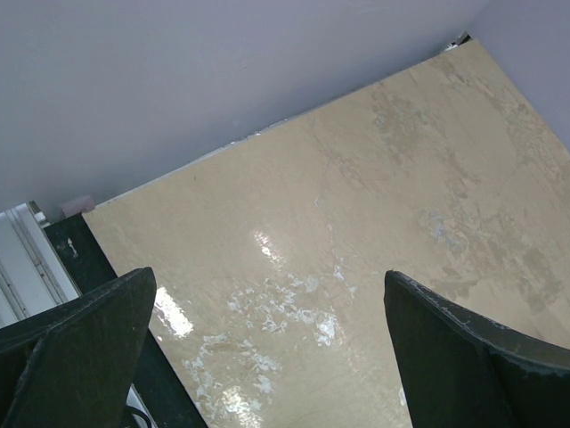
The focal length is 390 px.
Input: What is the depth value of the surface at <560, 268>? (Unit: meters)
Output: 0.54 m
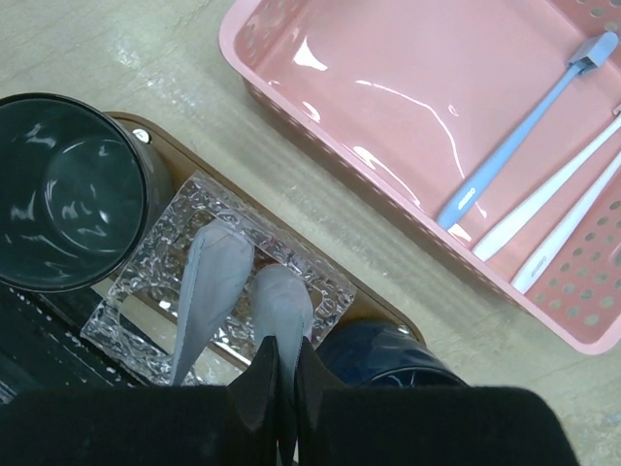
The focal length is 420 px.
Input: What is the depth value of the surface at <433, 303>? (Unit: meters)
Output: 0.33 m
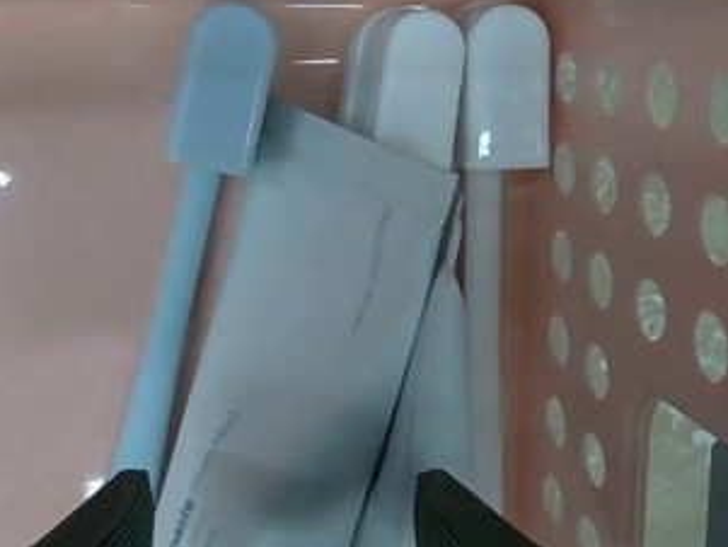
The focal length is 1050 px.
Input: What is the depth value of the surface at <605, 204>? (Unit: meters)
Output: 0.16 m
